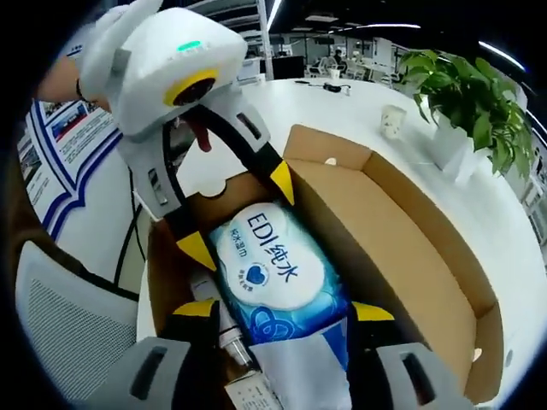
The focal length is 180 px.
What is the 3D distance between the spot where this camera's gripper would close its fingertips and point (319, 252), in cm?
4.0

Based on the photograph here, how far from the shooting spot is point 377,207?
174 mm

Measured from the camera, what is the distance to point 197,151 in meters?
0.39

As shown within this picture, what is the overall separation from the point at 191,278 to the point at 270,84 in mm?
1153

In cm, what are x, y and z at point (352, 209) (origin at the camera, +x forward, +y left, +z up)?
(14.7, -6.0, 0.9)

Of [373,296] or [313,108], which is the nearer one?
[373,296]

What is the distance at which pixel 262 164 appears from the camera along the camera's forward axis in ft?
0.47

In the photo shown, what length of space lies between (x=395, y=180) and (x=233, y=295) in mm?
243

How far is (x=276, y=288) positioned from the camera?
0.12m

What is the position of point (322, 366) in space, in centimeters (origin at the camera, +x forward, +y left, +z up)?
(8.8, -2.6, -9.6)

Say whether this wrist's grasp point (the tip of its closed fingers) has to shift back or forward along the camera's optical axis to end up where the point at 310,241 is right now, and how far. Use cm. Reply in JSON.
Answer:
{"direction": "forward", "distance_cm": 2.8}

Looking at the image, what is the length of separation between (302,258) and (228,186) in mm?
98

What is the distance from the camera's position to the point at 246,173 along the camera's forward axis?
6.70 inches

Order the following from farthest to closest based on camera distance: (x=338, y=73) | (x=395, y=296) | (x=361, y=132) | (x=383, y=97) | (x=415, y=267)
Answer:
(x=338, y=73)
(x=383, y=97)
(x=361, y=132)
(x=415, y=267)
(x=395, y=296)

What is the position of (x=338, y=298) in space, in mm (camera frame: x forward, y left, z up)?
(128, -43, -62)

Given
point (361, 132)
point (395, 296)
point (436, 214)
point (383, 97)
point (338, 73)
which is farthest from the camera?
point (338, 73)

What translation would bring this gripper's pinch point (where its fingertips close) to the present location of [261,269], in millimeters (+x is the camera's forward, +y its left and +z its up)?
(9, 28, 17)

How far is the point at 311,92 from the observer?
665mm

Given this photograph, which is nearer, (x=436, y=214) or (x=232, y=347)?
(x=232, y=347)

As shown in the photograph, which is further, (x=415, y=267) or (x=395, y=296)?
(x=415, y=267)

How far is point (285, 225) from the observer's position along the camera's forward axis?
16.4 centimetres

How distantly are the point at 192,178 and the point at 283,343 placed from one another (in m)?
0.33

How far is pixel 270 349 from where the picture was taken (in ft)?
0.34

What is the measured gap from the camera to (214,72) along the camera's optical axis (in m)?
0.05

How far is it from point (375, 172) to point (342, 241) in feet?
0.55

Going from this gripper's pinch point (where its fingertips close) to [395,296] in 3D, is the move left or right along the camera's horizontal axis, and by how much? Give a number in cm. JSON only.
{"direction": "right", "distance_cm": 6.0}

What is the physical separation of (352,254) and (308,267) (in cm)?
3.4
